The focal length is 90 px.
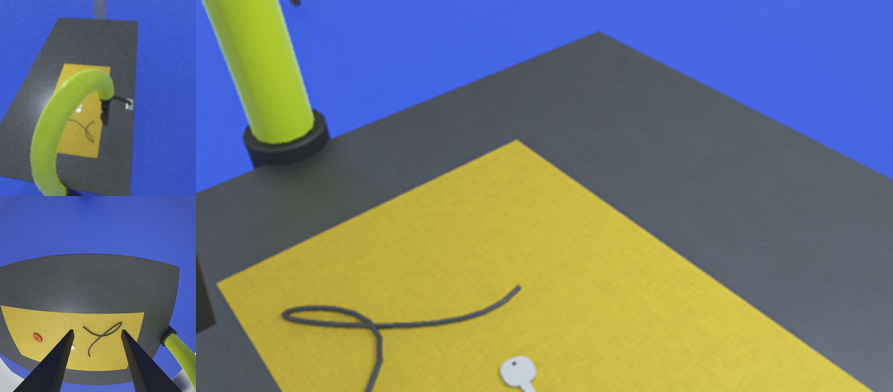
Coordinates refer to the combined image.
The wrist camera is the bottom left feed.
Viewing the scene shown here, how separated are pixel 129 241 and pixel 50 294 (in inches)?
40.04

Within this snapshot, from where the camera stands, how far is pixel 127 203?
2.460 ft

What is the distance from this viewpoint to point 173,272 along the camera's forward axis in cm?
23.6

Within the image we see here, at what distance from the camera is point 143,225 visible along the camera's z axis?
0.830 m

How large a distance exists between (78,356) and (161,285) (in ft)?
1.345

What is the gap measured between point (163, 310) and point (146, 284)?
0.129 meters

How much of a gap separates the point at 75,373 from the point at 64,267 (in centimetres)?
51.7

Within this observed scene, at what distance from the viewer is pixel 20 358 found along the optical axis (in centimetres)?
34.8

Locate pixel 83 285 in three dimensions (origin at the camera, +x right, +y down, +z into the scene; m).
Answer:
(-0.040, -0.023, 0.244)

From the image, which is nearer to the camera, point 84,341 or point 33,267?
point 33,267

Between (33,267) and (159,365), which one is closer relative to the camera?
(33,267)

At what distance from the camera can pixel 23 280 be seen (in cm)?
23.6

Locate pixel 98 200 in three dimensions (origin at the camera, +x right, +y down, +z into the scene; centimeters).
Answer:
(0.7, -122.5, 74.2)

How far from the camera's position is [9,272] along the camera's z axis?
22.7cm

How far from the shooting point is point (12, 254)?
870 mm

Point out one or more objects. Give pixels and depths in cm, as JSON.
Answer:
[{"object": "gear", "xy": [37, 337], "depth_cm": 28.0}]

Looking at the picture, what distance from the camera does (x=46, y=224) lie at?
808mm
